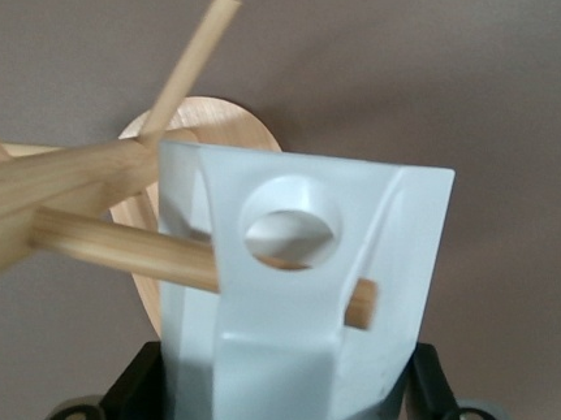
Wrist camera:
Behind the cup at (289, 329), at a greater camera distance, sits the point at (59, 273), by 10.9 inches.
Between the point at (508, 76) and the point at (268, 354), the one that comes first in depth is the point at (268, 354).
From the viewpoint of this photo, the rack at (27, 212) is 4.5 inches away.
Looking at the point at (227, 265) and the point at (215, 87), what sits nearer the lens is the point at (227, 265).
Seen from the camera, the point at (33, 260) lies at a depth of 15.0 inches.
The distance of the cup at (289, 329) from the point at (59, 273) is about 12.7 inches.
